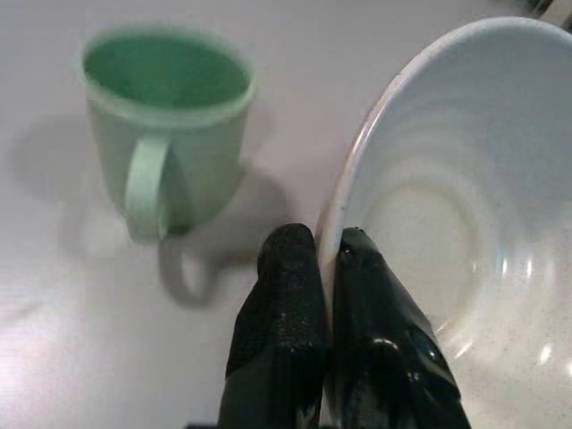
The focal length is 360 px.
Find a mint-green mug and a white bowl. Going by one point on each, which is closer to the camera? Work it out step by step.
Mint-green mug: at (170, 160), depth ≈ 18.4 cm
White bowl: at (456, 178), depth ≈ 14.6 cm
Depths: 14.6 < 18.4
Closer to the camera: white bowl
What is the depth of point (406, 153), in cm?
13.0
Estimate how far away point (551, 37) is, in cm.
10.7
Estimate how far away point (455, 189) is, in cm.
14.9
